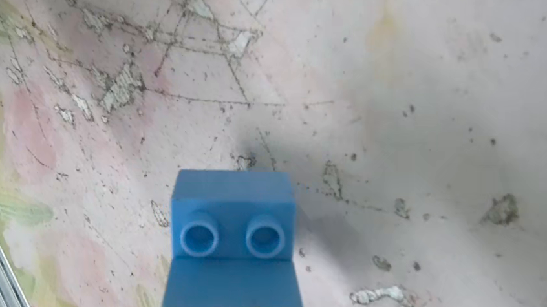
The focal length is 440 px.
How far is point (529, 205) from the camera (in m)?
0.117
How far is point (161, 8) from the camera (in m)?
0.183
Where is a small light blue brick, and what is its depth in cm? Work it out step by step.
Location: (222, 201)
Edge pixels: (171, 214), (295, 216)
Size in pixels = √((295 - 171)² + (216 - 214)²) = 124 px
True size ≈ 3.1 cm
Depth = focal length · true size / size in pixels = 440 · 3.1 / 124 = 11.0 cm
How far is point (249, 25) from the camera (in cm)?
15.8
